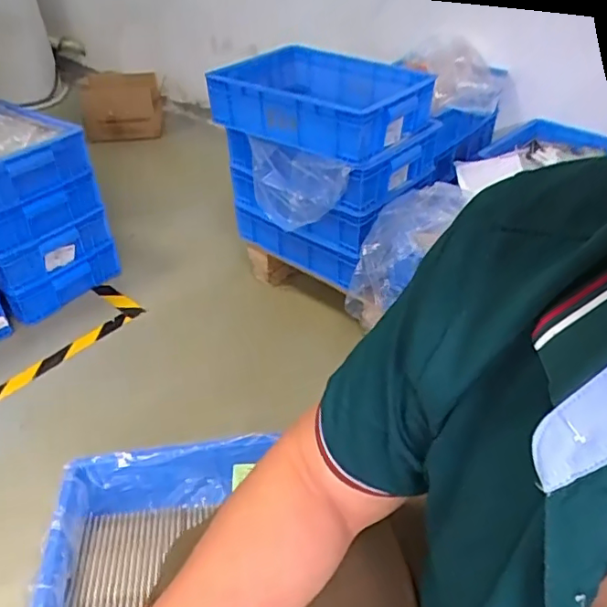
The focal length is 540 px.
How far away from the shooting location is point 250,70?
1082 millimetres

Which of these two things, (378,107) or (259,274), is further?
(259,274)

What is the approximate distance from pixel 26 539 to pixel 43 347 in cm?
43.7

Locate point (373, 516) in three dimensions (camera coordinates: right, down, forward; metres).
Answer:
(0.052, 0.160, 0.405)

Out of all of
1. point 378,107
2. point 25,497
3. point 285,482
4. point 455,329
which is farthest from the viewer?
point 25,497

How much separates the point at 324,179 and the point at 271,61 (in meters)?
0.313

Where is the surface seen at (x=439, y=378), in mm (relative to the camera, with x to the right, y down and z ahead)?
(65, 36, 259)

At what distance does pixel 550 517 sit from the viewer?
0.644 feet

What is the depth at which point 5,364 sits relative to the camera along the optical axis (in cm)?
127.2

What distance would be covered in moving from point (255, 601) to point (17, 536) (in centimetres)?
99.0

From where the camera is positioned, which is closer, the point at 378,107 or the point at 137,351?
the point at 378,107

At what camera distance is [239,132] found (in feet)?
3.640

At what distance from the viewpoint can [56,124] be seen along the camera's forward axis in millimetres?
1197

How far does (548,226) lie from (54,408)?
1.173 m

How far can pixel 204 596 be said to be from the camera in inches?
13.13

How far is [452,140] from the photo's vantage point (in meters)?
1.316

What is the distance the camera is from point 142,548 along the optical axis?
87.0cm

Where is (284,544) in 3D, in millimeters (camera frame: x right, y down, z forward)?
(-12, 160, 360)

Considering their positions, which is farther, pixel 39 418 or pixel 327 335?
pixel 327 335

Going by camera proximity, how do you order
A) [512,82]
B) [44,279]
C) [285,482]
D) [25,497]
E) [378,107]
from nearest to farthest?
1. [285,482]
2. [378,107]
3. [25,497]
4. [44,279]
5. [512,82]

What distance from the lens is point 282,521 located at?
36.4 cm

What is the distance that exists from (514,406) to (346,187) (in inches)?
33.82

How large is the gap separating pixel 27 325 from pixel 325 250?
0.729m
